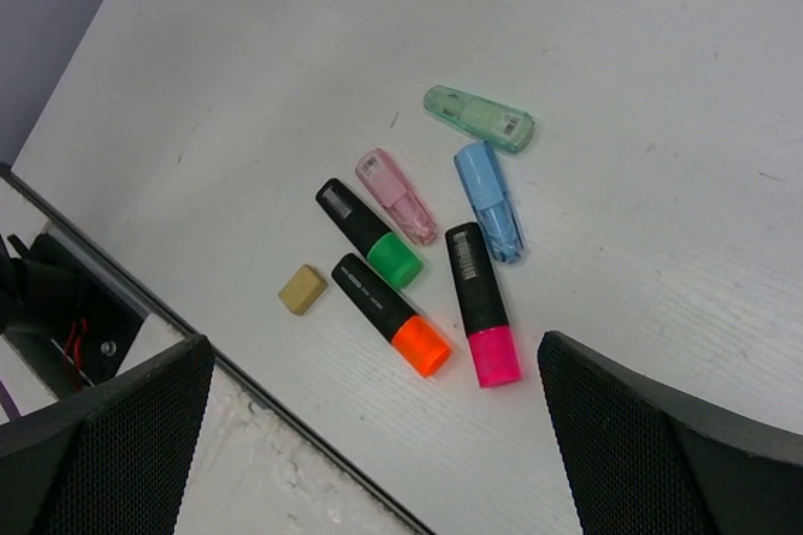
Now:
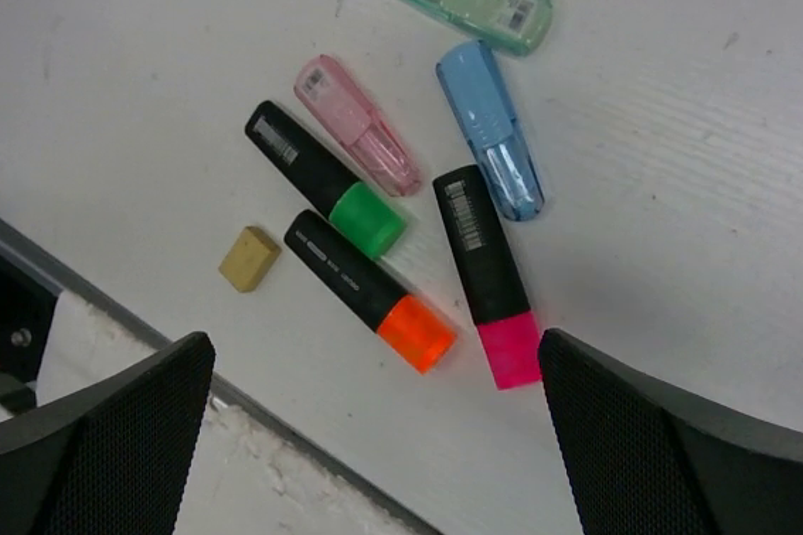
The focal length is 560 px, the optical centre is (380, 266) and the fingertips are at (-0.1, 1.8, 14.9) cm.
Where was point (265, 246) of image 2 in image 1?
[316, 278]
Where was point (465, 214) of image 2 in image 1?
[465, 254]
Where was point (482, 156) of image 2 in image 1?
[480, 215]
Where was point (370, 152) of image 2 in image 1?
[402, 211]
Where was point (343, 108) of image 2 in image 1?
[387, 182]
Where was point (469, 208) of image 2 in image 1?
[468, 250]
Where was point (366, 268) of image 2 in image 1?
[388, 293]
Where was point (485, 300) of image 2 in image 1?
[474, 314]
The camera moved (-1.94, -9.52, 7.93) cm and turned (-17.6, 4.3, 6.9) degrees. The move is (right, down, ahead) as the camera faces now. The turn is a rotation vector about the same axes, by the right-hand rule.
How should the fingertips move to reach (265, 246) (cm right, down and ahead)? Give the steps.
In image 1: (316, 278)
Lens distortion: small
With the camera's turn undone = (316, 278) rotated by (17.6, -4.3, -6.9) degrees = (261, 112)
Shift in y = 112 − 246 = -134 px
Pixels from centre = 112 − 266 = -154 px
Depth = (focal length × move down − pixels from centre × move ahead) / shift = (560 × (-9.52) − (-154) × 7.93) / (-134) = (-5331.2 − (-1221.22)) / (-134) = -4109.98 / (-134) = 30.7 cm
Right of the camera = (x − centre x) × depth / focal length = (265 − 380) × 30.7 / 560 = -6.3 cm
Down from the camera = (y − centre y) × depth / focal length = (246 − 266) × 30.7 / 560 = -1.1 cm
Offset = (right, down, depth) − fingertips = (-6.3, -1.1, 30.7) − (-0.1, 1.8, 14.9) = (-6.2, -2.9, 15.8) cm
Between the fingers? no
